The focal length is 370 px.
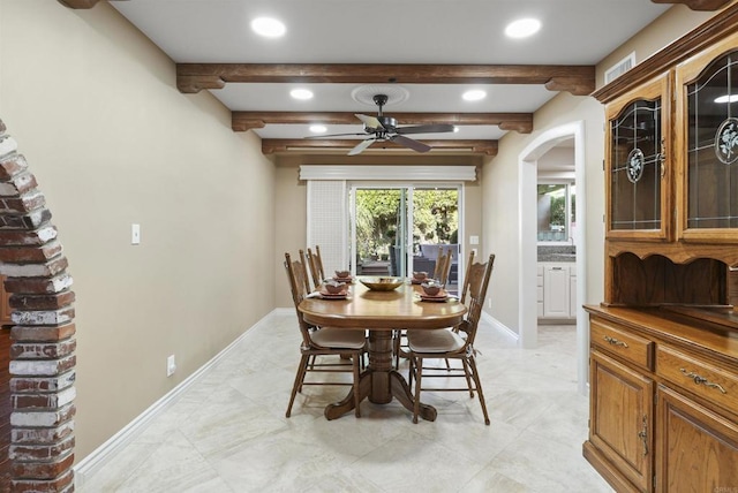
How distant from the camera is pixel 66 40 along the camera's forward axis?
5.87ft

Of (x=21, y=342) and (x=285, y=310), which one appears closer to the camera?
(x=21, y=342)

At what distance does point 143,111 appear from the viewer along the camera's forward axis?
241 cm

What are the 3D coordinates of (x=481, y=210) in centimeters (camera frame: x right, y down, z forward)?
(175, -57, 580)

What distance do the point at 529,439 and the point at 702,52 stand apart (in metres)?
2.11

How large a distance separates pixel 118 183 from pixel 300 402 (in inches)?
74.2

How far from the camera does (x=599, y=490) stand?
70.9 inches

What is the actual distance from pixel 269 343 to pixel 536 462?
3051 mm

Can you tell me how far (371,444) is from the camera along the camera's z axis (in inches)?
86.5

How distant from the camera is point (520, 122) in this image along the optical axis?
13.0 ft

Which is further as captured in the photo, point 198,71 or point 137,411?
point 198,71

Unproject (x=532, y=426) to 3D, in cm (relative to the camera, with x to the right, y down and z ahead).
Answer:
(105, 117, 241)

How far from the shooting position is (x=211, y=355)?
136 inches

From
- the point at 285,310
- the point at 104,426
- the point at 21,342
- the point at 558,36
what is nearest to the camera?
the point at 21,342

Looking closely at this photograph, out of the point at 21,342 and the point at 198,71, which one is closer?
the point at 21,342

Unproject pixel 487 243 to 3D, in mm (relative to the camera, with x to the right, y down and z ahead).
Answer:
(1773, -43, 5586)

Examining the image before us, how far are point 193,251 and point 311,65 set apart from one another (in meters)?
1.78

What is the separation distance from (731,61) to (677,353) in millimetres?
1099

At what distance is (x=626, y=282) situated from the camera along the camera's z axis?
1971 mm

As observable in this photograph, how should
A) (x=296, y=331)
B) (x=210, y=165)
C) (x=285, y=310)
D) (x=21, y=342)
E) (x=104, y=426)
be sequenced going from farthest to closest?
(x=285, y=310) → (x=296, y=331) → (x=210, y=165) → (x=104, y=426) → (x=21, y=342)

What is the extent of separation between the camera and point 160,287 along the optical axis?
2.61 m

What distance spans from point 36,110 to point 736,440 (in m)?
2.95

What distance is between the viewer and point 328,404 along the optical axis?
270 cm
